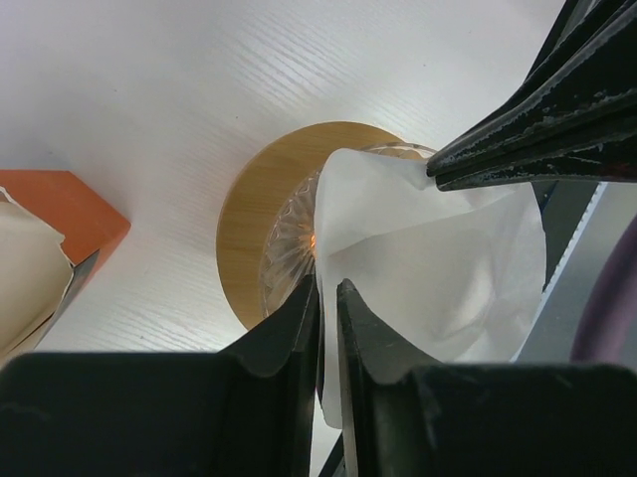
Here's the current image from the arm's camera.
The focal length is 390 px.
### Depth-wise, how much farther is the spot at pixel (x=474, y=282) than the spot at pixel (x=503, y=117)?
[A] 6.0 cm
[B] 3.2 cm
A

### Find the distance between the spot at pixel (x=276, y=323) and the camera.
[A] 74.2 cm
[B] 9.7 cm
[C] 37.7 cm
[D] 19.1 cm
B

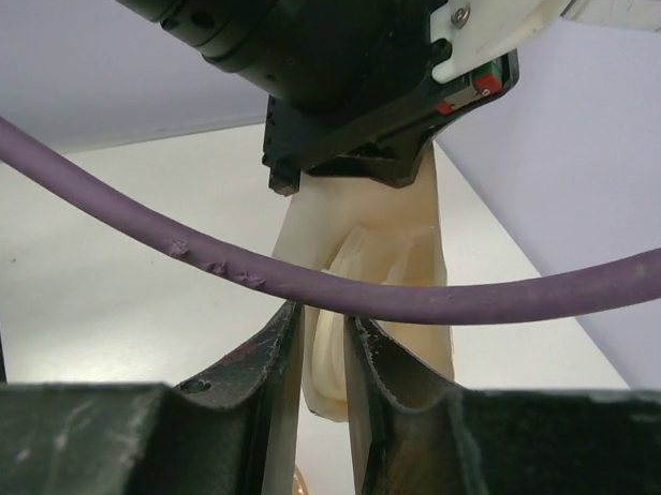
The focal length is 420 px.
### Depth-wise, how much farther is the spot at pixel (x=174, y=49) than the spot at pixel (x=176, y=266)?
[A] 6.0 cm
[B] 4.1 cm
[C] 8.9 cm
[D] 13.0 cm
C

### Find the distance between the spot at pixel (x=89, y=200) and the camera.
[A] 4.4 cm
[B] 9.1 cm
[C] 18.6 cm
B

